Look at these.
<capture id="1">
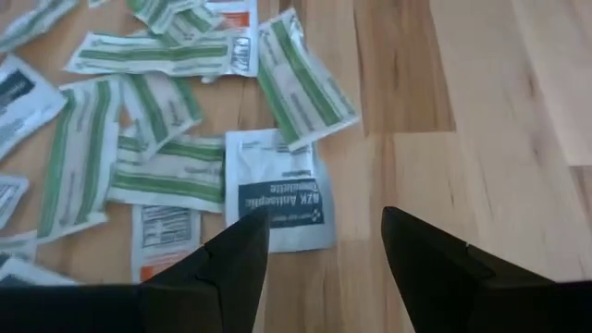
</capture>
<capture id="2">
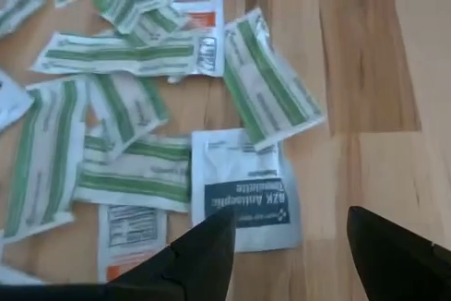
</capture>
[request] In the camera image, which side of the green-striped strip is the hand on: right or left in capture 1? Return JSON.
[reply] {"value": "right"}
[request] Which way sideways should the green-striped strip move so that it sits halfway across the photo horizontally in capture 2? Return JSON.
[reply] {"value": "right"}
